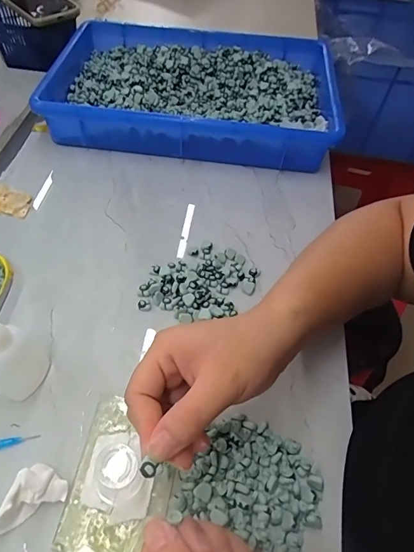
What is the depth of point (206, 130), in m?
0.510
